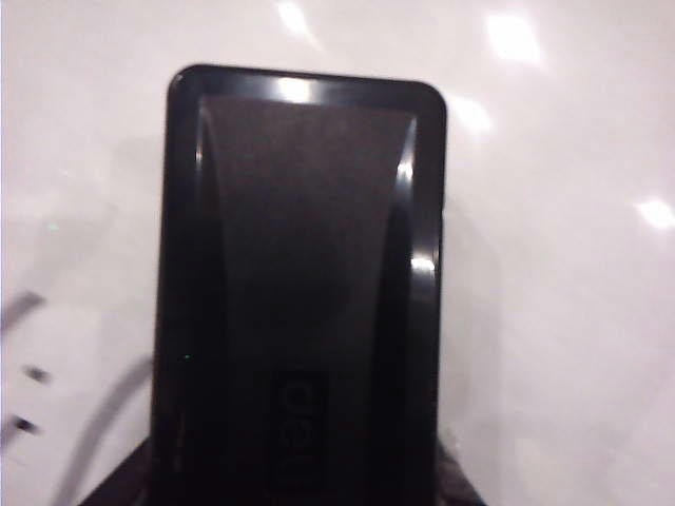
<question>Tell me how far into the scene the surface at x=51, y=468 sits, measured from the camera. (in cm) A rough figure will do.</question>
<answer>15 cm</answer>
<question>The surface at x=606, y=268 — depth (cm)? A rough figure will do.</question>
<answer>12 cm</answer>
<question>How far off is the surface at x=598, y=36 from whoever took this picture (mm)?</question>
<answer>120 mm</answer>
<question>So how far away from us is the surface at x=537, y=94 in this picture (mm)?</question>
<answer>123 mm</answer>
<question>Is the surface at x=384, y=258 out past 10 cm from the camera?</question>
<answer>no</answer>
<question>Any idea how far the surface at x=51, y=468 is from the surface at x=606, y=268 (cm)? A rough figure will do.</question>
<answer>17 cm</answer>
